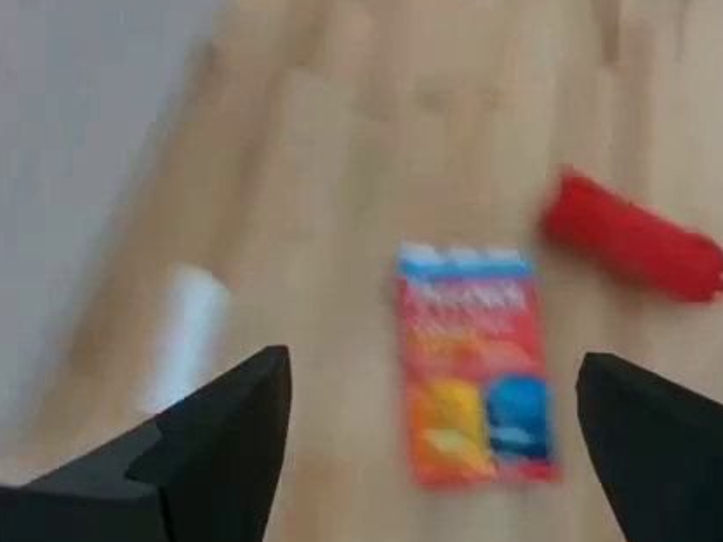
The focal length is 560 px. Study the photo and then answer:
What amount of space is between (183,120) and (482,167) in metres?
0.200

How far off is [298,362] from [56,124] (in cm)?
17.5

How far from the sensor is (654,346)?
34.4cm

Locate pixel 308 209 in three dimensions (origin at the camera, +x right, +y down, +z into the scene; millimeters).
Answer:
(-34, -40, 364)

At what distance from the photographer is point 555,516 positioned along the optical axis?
1.058 ft

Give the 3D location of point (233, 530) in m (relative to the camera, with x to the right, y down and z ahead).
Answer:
(-0.017, 0.036, 0.078)

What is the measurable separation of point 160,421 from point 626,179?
1.203ft

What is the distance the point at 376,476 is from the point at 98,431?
154 mm

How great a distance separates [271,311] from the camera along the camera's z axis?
340 mm

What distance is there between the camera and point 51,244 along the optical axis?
0.267m

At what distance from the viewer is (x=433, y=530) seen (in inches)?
12.30

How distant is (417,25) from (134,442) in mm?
405

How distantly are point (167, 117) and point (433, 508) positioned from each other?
0.285 m

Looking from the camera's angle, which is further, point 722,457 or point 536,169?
point 536,169

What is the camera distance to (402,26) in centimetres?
41.4

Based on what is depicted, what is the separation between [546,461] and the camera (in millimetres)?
304

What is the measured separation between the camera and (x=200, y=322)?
33.3 cm

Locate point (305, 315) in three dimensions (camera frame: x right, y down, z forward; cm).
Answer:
(-3.4, 2.7, 34.3)

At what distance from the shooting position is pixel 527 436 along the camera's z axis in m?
0.306

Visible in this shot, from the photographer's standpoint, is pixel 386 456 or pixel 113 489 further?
pixel 386 456

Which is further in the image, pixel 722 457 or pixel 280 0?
pixel 280 0
